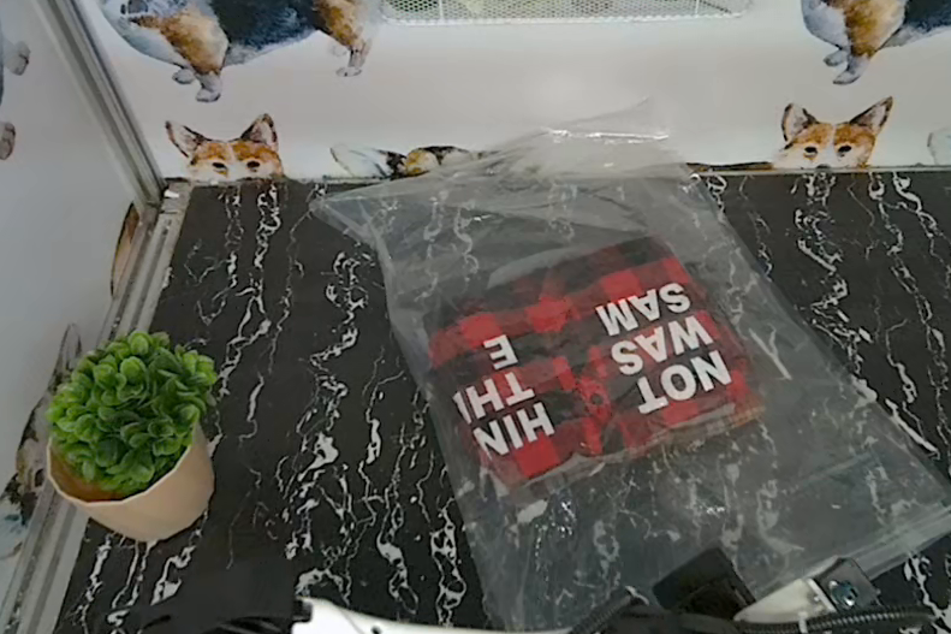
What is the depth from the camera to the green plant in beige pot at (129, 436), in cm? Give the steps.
Actual span ~ 14.6 cm
Edge pixels: (47, 434), (211, 438)
Span in the image = sqrt((211 - 47)**2 + (438 - 434)**2) = 164 px
Focal length ~ 900 px
Distance = focal length * actual span / span in the image = 900 * 14.6 / 164 = 80.1 cm
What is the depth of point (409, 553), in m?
0.905
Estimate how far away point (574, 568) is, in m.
0.856
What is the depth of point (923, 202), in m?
1.214
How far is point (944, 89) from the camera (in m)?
1.179
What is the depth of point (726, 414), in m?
0.958
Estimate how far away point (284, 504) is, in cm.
94.3
